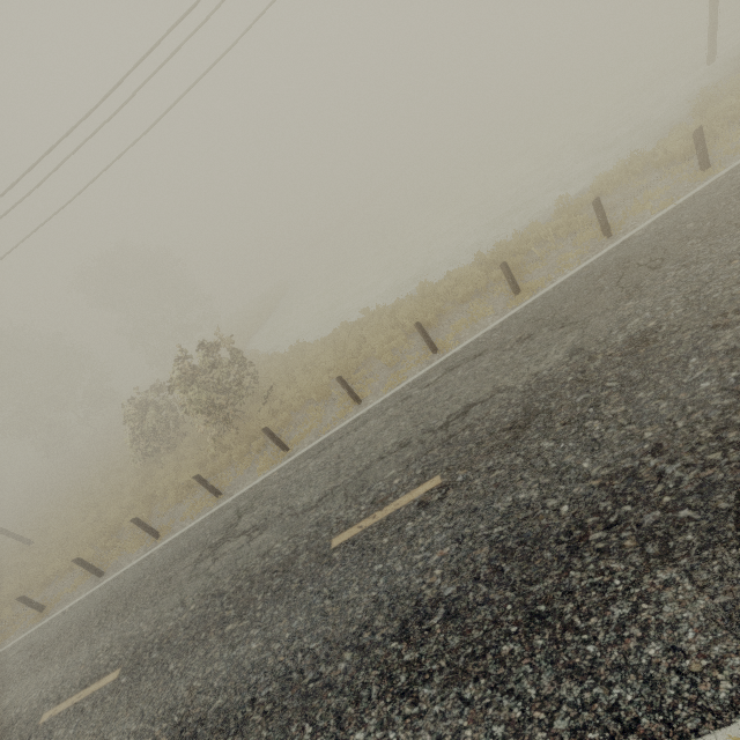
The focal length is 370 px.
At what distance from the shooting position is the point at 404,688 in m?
4.13

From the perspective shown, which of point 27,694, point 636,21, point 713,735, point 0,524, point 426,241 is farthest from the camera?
point 636,21

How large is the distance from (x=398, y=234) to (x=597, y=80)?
64.2 ft

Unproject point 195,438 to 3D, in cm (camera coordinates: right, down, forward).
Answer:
(-797, 315, 1695)

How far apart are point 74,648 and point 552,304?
545 inches

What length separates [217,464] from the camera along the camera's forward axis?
42.0ft

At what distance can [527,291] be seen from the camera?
942cm

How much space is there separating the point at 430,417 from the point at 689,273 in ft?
16.7

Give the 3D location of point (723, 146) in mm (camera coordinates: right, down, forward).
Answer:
(8823, -5589, 9242)

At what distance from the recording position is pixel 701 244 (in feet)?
21.8

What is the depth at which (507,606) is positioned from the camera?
163 inches

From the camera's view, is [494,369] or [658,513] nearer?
[658,513]

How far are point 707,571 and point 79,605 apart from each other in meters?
14.7

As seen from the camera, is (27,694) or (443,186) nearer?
(27,694)

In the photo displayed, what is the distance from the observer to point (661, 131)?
12969 millimetres

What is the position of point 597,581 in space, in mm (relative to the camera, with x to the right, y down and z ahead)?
(2348, 2181, 3824)

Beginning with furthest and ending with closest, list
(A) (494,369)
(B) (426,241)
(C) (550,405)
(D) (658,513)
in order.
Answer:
(B) (426,241), (A) (494,369), (C) (550,405), (D) (658,513)

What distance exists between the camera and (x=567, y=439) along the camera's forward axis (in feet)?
17.1

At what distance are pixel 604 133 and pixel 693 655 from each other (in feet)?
68.1

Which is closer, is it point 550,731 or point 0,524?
point 550,731

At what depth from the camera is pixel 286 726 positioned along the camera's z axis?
4.57m
